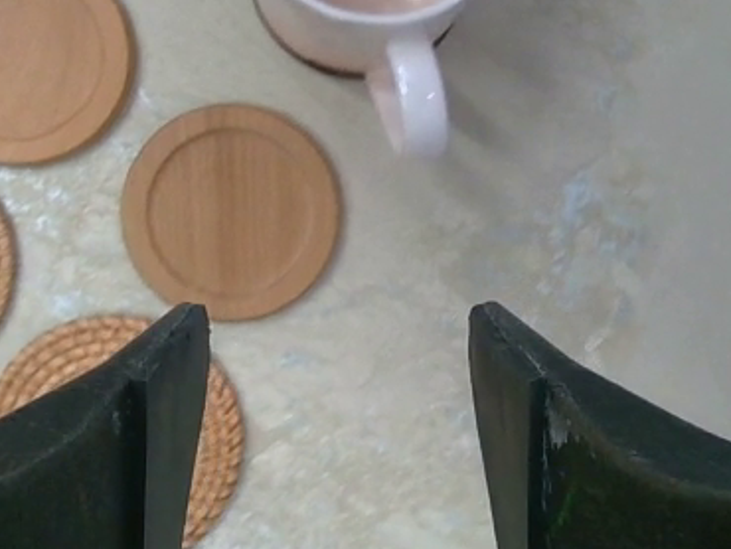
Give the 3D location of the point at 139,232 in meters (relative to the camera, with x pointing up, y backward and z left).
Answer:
(0.018, -0.317, 0.093)

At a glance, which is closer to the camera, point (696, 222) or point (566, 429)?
point (566, 429)

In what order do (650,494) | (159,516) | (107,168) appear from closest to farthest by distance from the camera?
(650,494), (159,516), (107,168)

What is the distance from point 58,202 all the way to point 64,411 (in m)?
0.25

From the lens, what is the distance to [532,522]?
10.4 centimetres

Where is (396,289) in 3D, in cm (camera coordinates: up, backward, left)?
(-0.6, -33.3, -1.3)

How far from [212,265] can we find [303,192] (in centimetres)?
4.8

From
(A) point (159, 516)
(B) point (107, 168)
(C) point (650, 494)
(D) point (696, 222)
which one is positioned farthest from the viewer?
(D) point (696, 222)

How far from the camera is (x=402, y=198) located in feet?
1.09

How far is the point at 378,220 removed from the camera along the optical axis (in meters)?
0.33

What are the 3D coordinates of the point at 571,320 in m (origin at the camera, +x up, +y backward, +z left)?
(-0.020, -0.341, -0.089)

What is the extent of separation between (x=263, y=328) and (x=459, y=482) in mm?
108

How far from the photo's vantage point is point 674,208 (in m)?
0.34

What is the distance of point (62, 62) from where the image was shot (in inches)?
12.24

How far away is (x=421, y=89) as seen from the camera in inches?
9.53

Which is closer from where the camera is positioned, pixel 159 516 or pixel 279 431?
pixel 159 516

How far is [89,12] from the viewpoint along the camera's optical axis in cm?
31.0

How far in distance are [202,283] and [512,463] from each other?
22.5 centimetres

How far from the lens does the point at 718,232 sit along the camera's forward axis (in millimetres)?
345

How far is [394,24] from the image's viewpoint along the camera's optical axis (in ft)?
0.76

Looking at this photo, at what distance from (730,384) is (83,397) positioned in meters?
0.32

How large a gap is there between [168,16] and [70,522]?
28.1cm

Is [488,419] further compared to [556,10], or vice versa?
[556,10]
